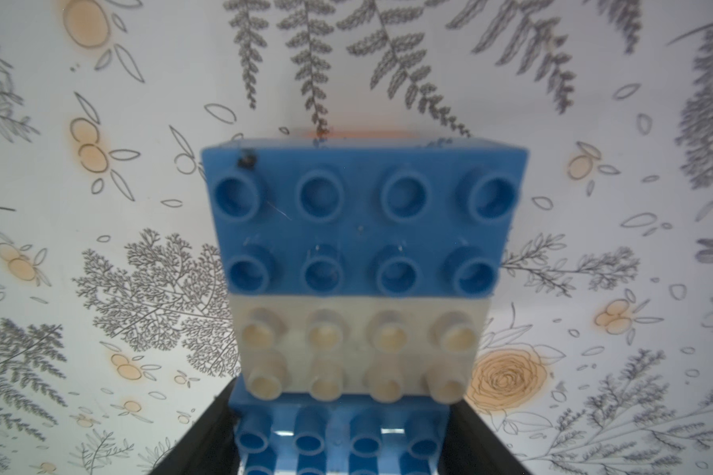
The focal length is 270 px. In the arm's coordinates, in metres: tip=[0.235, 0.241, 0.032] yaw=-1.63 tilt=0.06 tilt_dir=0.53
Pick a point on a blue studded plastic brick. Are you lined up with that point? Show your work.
Blue studded plastic brick: pixel (345, 447)
Spot straight below the gripper: (336, 390)
Gap right in the picture ≈ 0.004 m
Gap up in the picture ≈ -0.003 m
Picture right, in the arm's axes = (cos(yaw), sin(yaw)) = (cos(-1.63), sin(-1.63)) = (-0.059, -0.998)
Picture up, in the arm's axes = (-sin(yaw), cos(yaw)) = (0.998, -0.059)
Move = gap right × picture right + gap up × picture up = 0.004 × (-0.059, -0.998) + (-0.003) × (0.998, -0.059) = (-0.003, -0.004) m
Goal = tip + move = (0.235, 0.241) + (-0.003, -0.004) = (0.232, 0.237) m
Length of the move = √((-0.003)² + (-0.004)²) = 0.005 m
Lined up (within 0.02 m)? 0.005 < 0.02, so yes
